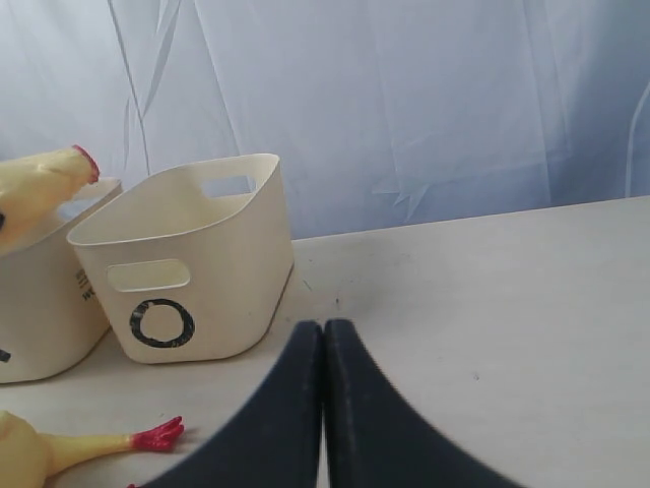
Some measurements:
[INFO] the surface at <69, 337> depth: 535 millimetres.
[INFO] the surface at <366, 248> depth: 669 millimetres.
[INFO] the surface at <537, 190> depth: 795 millimetres.
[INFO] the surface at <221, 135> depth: 833 millimetres.
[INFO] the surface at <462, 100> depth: 750 millimetres.
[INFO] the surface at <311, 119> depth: 798 millimetres.
